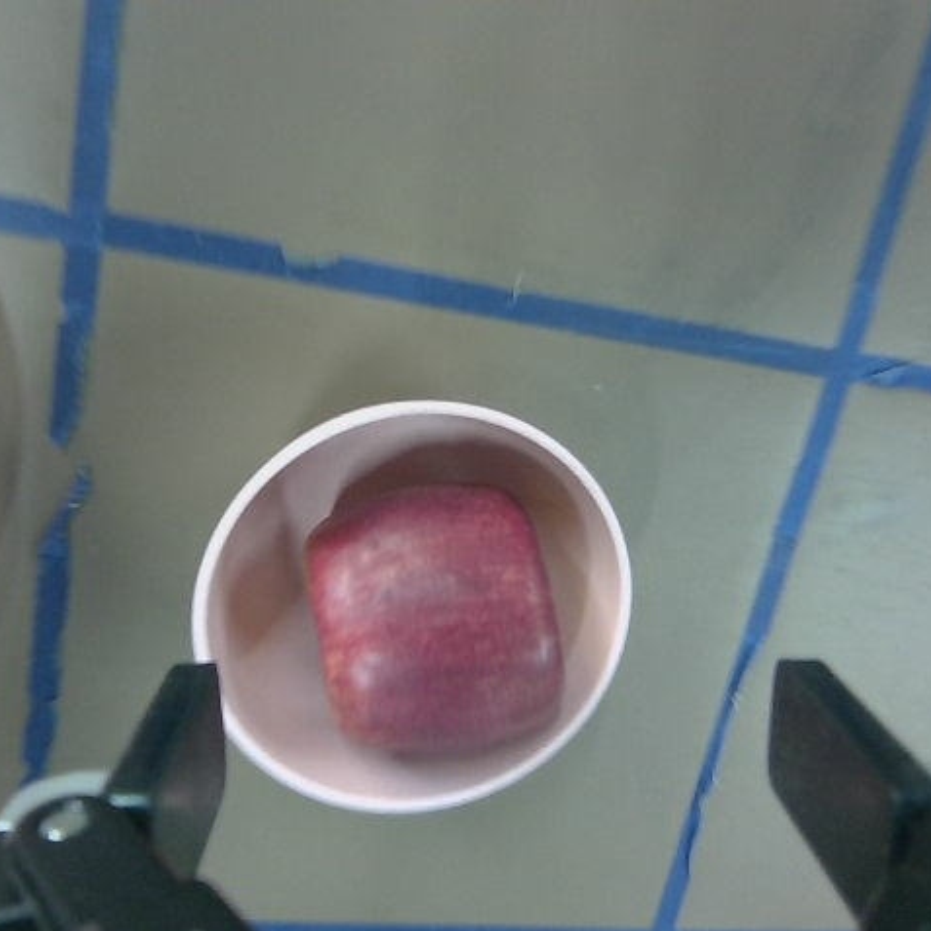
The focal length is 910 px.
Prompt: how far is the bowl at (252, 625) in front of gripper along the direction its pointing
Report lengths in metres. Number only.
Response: 0.098

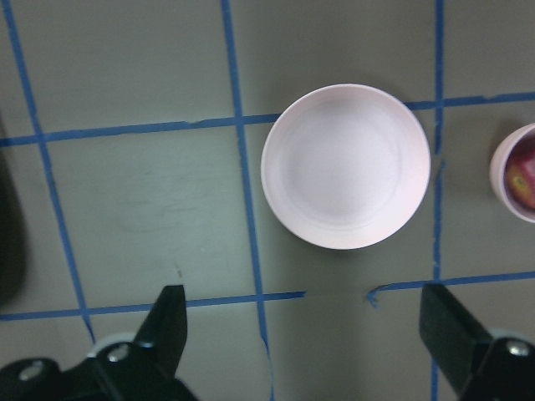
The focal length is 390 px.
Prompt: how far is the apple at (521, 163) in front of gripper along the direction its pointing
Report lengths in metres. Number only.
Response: 0.313

